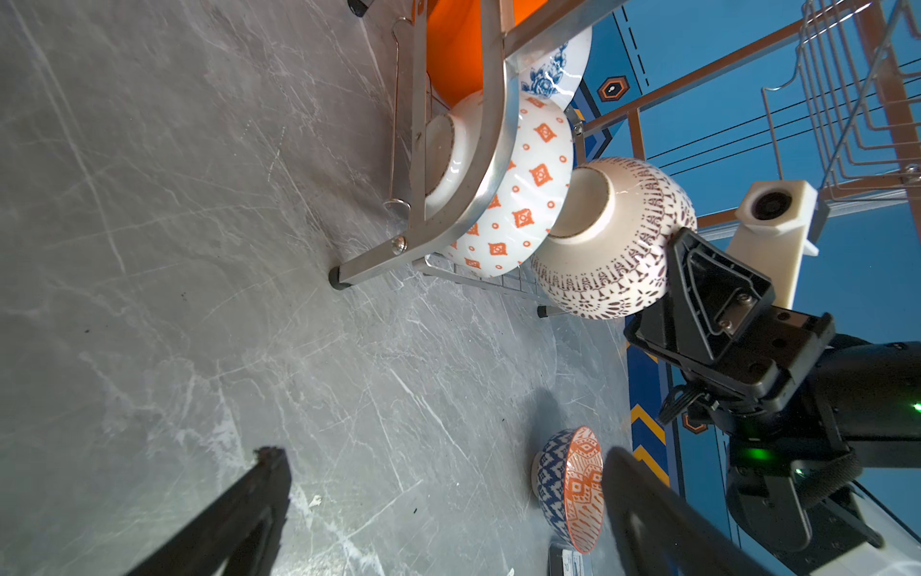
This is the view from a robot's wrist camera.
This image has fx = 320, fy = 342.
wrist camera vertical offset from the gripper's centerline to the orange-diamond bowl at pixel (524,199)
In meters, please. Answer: 0.047 m up
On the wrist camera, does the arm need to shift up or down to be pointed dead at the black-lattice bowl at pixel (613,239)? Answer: Up
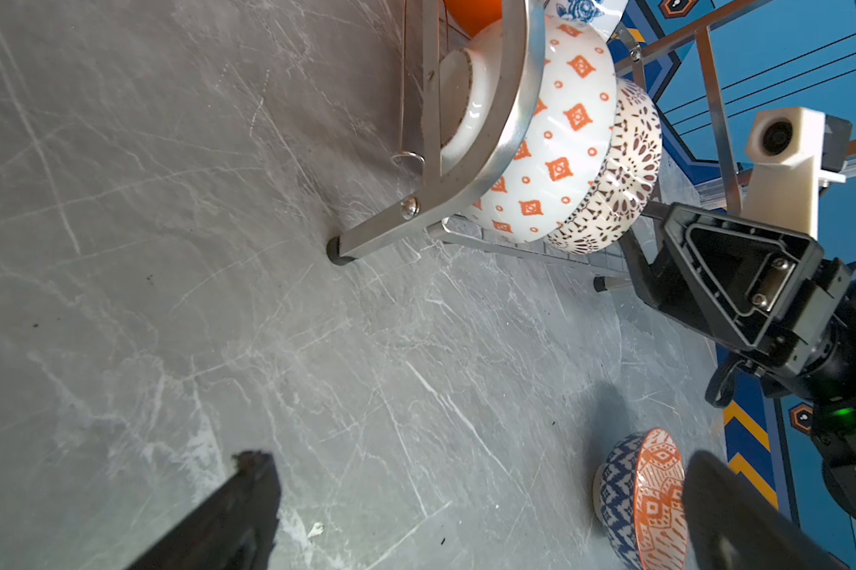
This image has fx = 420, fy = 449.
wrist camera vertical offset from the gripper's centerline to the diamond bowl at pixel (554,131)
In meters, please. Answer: 0.045 m up
